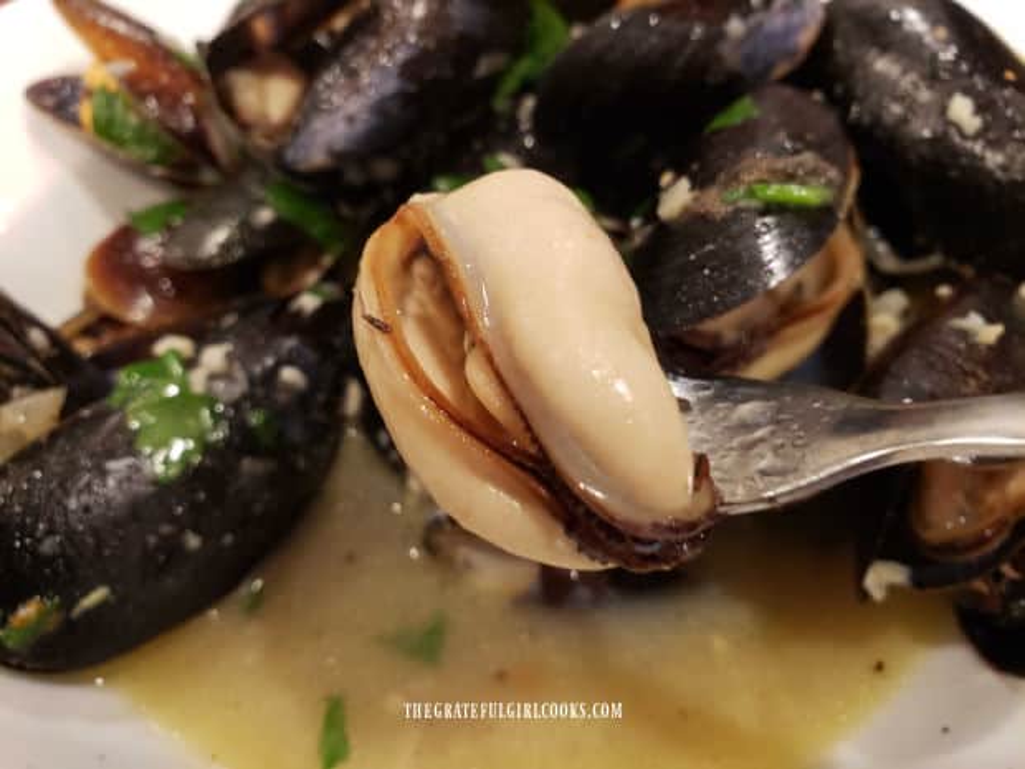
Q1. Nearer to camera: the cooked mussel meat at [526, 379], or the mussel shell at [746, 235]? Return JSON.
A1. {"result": "cooked mussel meat"}

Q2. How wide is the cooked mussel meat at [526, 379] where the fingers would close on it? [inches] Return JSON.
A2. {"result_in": 1.2}

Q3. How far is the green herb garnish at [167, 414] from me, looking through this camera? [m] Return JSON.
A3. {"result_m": 0.206}

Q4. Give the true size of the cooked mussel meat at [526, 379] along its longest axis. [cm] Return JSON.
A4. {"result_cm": 4.7}

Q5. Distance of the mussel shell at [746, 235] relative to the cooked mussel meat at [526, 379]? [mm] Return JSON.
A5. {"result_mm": 49}

